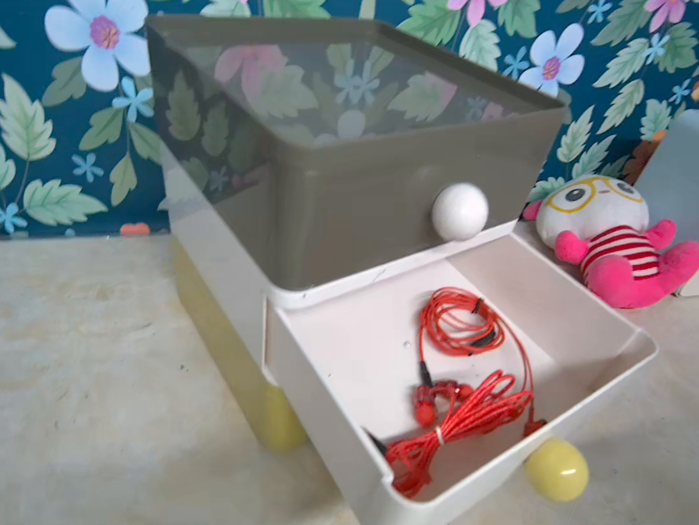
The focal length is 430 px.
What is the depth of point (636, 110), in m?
0.607
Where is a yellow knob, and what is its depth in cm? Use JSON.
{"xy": [554, 467], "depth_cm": 21.1}
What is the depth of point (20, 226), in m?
0.471
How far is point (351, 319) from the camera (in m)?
0.305
